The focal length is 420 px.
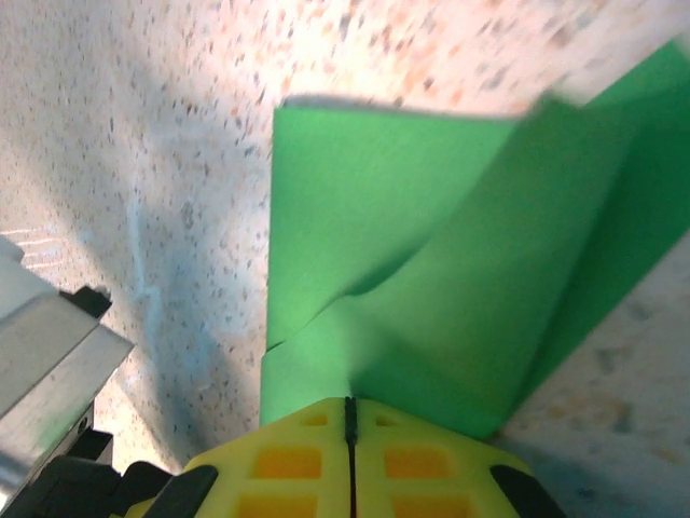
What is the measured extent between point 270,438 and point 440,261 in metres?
0.041

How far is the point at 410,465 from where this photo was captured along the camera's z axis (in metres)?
0.070

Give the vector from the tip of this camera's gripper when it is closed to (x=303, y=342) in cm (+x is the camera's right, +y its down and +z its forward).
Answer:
(-1.2, -1.6, 0.6)

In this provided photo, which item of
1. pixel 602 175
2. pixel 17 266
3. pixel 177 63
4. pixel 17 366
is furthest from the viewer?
pixel 177 63

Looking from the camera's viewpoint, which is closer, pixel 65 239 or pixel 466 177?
pixel 466 177

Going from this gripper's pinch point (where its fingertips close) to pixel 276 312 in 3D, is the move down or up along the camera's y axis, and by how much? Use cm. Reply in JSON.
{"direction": "up", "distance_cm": 2.2}

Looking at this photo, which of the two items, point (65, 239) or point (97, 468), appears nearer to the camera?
point (97, 468)

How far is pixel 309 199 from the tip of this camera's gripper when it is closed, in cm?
5.0

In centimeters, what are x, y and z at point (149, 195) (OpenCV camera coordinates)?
(-7.1, -2.4, 15.2)

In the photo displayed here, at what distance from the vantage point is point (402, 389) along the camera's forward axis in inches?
3.16

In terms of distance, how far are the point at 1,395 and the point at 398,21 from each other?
0.305 ft

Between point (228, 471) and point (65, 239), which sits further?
point (65, 239)

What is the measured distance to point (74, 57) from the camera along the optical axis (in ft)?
0.589

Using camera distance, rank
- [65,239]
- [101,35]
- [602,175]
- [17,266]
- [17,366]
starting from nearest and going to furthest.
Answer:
[602,175] → [17,366] → [17,266] → [101,35] → [65,239]

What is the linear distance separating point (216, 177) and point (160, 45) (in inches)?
1.89

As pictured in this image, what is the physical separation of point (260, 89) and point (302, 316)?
0.055 m

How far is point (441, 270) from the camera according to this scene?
0.229 ft

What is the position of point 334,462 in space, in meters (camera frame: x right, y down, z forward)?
(-0.002, 0.030, 0.064)

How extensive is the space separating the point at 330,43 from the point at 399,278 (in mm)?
48

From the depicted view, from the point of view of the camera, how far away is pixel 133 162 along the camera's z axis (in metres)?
0.156

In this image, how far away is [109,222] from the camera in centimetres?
18.5

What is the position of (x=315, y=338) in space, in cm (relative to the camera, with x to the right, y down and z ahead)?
(-0.7, 1.7, 9.5)

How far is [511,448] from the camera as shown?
7.1cm

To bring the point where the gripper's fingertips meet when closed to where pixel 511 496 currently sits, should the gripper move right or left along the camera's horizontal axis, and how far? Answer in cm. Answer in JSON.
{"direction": "right", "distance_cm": 2.0}

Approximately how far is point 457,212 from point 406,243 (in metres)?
0.012

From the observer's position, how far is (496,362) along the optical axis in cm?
6.7

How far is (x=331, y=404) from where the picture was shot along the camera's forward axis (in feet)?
0.278
